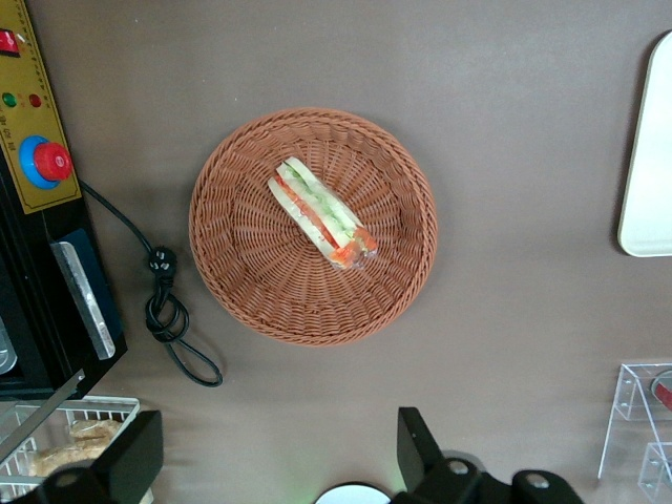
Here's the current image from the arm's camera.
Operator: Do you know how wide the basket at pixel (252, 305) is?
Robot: about 294 mm
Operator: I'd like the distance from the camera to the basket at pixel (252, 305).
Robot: about 524 mm
